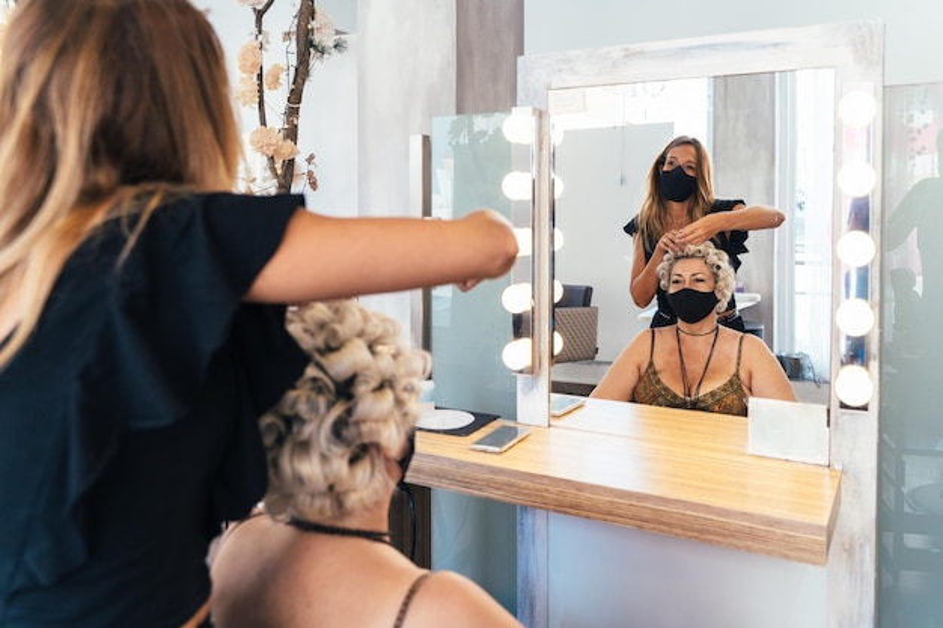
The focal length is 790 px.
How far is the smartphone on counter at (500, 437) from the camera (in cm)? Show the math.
Edges: (470, 447), (529, 431)
Physical span ≈ 12.5 cm
Span in the image = √((529 - 470)² + (447 - 431)²) = 61 px
Distance from the camera = focal length · physical span / span in the image = 790 · 12.5 / 61 = 161.9 cm
